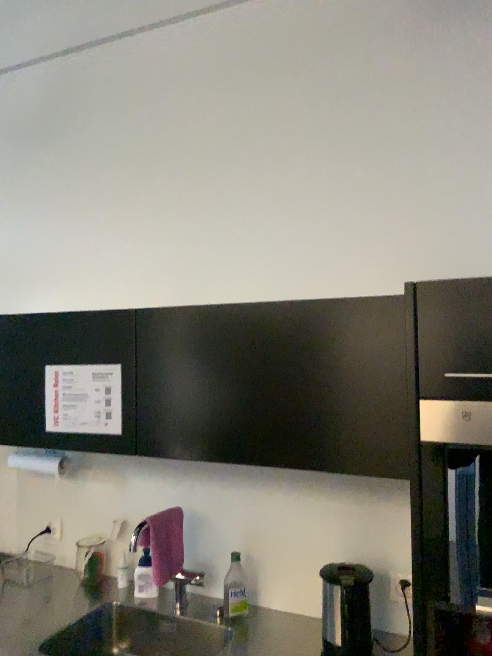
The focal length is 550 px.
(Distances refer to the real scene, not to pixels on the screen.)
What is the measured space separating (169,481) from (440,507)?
1.17 meters

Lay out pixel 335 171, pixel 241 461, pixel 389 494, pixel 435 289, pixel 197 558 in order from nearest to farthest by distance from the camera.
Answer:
pixel 435 289 → pixel 241 461 → pixel 389 494 → pixel 335 171 → pixel 197 558

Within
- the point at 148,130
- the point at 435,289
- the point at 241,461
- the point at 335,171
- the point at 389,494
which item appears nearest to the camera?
the point at 435,289

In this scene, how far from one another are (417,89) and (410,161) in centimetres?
22

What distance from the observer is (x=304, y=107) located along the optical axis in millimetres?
1817

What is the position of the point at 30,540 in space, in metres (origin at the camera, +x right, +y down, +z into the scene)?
(-0.88, 0.90, 2.24)

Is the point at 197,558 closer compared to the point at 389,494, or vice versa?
the point at 389,494

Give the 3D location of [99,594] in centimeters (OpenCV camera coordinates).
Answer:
(-54, 101, 202)

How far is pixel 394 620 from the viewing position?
1.63 metres

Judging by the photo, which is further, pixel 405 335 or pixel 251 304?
pixel 251 304

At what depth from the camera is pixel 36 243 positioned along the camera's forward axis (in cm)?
230

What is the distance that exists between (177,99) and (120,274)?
68cm

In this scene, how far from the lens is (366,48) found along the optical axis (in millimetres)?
1740

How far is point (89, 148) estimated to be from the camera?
219 cm

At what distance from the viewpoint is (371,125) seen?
1.72 metres

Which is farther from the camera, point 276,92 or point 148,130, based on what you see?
point 148,130

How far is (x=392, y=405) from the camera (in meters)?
1.29

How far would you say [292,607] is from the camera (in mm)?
1765

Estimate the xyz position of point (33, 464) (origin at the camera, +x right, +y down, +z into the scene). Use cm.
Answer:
(-82, 56, 212)

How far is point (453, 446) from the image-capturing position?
1.03 metres

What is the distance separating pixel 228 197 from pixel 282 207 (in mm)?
210

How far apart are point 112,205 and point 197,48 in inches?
25.9

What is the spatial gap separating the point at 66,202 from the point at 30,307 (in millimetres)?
461
